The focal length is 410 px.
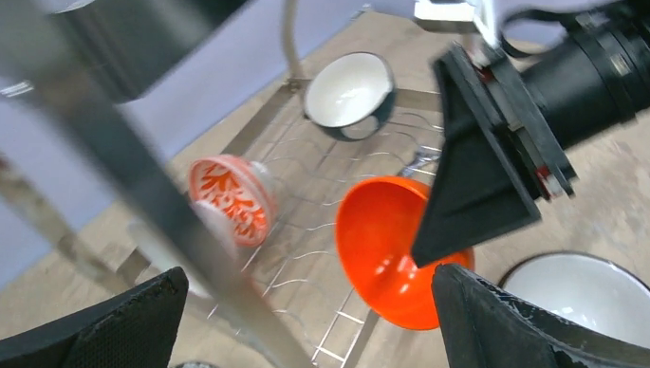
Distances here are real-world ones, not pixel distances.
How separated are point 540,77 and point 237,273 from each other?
0.186 m

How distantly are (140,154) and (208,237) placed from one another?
4.8 centimetres

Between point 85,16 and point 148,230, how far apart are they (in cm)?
7.3

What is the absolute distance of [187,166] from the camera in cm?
67.1

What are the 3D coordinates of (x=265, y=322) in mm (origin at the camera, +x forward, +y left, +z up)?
(220, 32, -76)

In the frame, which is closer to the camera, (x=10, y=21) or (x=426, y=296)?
(x=10, y=21)

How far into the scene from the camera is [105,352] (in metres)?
0.094

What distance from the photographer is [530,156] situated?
0.213 meters

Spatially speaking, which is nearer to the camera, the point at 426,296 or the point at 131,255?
the point at 426,296

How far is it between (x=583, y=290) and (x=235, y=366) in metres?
0.337

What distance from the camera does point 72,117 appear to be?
0.395 ft

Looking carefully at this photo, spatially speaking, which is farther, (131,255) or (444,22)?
(131,255)

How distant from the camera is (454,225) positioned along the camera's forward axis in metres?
0.231

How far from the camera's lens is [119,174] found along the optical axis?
0.134m

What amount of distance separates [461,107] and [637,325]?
239 mm

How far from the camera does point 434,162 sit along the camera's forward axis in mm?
538

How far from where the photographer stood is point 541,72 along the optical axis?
0.709ft

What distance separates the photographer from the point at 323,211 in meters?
0.529

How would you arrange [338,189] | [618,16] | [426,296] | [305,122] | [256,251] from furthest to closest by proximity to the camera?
[305,122] > [338,189] > [256,251] > [426,296] > [618,16]

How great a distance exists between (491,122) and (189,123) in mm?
624

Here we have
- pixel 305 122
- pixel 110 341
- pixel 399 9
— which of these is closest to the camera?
pixel 110 341

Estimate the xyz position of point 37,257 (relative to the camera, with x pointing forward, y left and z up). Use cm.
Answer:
(61.2, 42.9, -11.0)

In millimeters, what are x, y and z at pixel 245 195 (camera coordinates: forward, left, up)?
(482, 93, -14)
